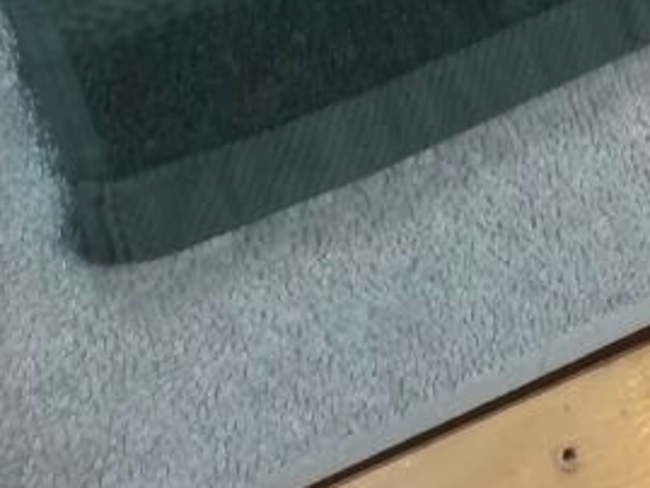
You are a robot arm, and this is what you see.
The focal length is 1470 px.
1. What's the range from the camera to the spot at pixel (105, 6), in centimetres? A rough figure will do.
31
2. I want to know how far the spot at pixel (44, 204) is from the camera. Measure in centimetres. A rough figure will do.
31
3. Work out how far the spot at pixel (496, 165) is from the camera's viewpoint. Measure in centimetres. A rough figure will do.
35
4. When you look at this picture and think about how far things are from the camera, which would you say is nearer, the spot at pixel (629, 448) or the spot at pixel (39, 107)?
spot at pixel (39, 107)
